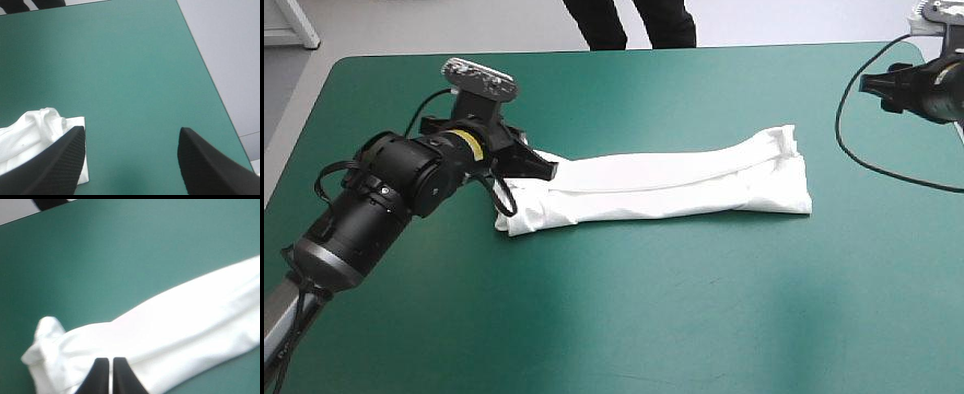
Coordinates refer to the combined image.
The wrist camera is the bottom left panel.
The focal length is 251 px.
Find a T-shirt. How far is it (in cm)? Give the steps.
Pixel: (178, 332)
Edges: (147, 301), (172, 387)
Size in the image = sqrt((172 - 147)^2 + (387 - 301)^2) = 90 px
Real size: about 13.0 cm
Depth = focal length * real size / size in the image = 251 * 13.0 / 90 = 36.3 cm
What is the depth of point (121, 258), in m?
0.440
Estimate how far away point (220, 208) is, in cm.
47.1
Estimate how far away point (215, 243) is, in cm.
43.4
